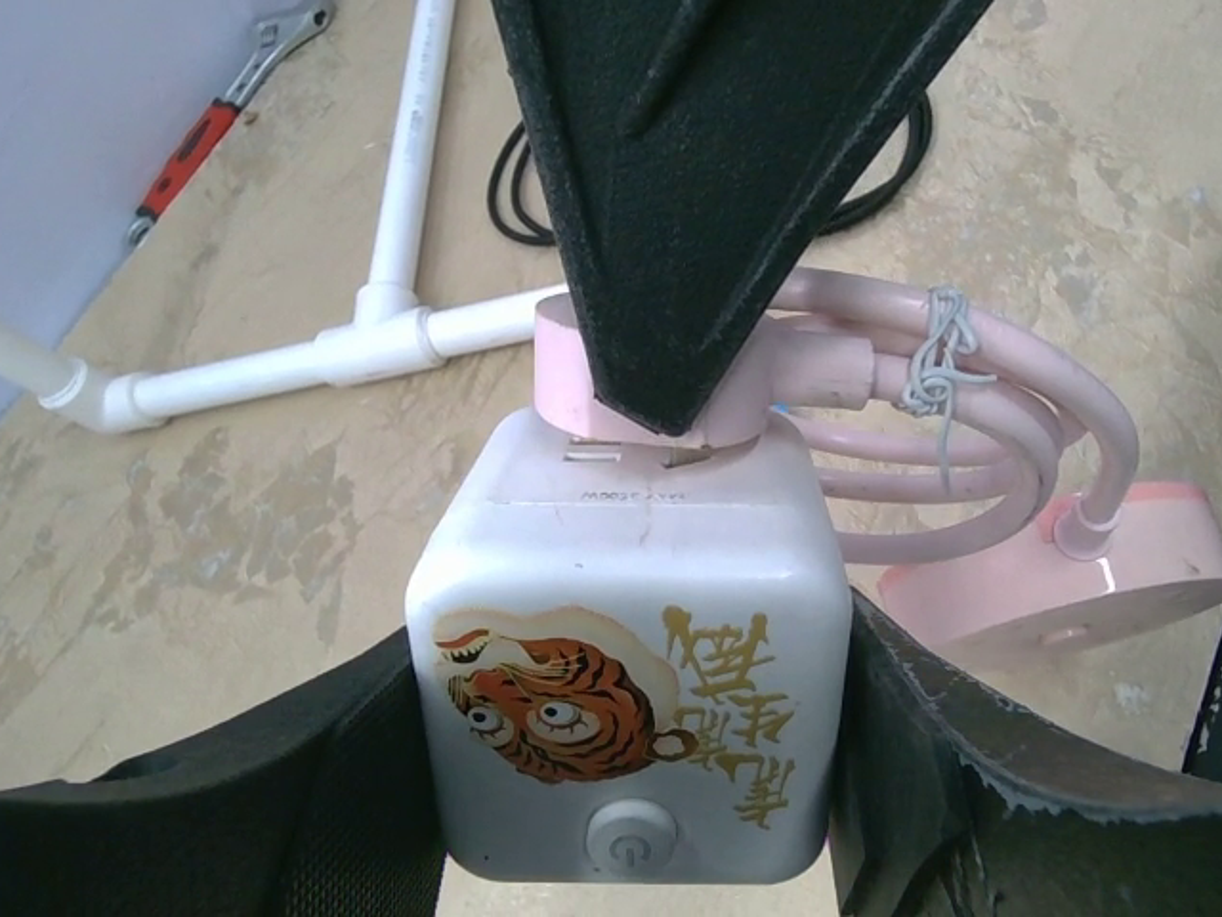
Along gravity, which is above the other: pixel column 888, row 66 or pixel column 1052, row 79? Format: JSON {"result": "pixel column 888, row 66"}
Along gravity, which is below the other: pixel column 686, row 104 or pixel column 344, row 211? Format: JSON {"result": "pixel column 344, row 211"}
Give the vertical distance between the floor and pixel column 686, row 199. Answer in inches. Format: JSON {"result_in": 11.0}
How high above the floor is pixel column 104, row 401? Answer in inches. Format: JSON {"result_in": 1.2}
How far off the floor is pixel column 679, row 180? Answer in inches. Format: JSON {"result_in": 11.1}
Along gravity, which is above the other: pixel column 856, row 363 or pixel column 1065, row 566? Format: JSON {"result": "pixel column 856, row 363"}
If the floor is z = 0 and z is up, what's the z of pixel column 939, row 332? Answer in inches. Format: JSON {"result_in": 9.3}
